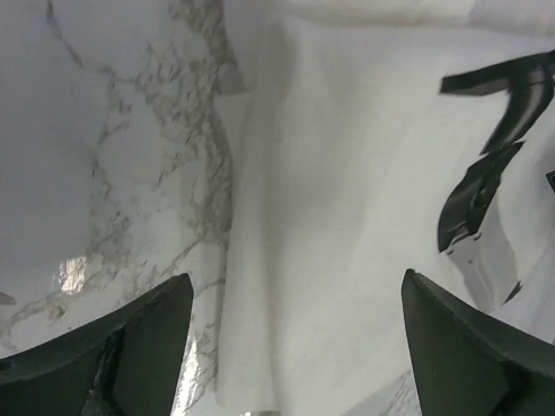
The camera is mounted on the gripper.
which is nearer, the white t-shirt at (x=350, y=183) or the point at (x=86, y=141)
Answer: the point at (x=86, y=141)
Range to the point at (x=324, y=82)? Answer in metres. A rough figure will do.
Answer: 0.14 m
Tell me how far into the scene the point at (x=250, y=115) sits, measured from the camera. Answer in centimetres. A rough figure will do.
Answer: 16 cm
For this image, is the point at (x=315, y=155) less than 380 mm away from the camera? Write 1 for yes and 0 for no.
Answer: 1
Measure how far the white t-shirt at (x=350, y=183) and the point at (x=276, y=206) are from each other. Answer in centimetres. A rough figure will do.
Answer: 3 cm
